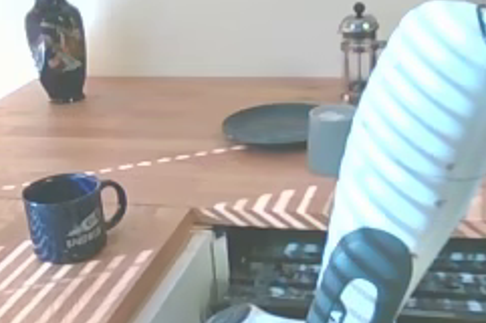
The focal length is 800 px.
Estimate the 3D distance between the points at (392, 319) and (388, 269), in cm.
4.1
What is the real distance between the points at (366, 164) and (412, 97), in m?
0.065
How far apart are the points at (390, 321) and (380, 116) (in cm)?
15.6
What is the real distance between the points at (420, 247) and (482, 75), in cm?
13.4
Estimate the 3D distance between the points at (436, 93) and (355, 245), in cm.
12.6
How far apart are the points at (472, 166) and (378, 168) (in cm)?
7.0
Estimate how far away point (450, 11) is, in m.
0.575
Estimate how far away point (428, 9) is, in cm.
58.7
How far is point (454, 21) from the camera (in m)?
0.567
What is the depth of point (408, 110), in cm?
58.4
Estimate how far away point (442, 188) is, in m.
0.599
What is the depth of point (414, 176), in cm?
59.6
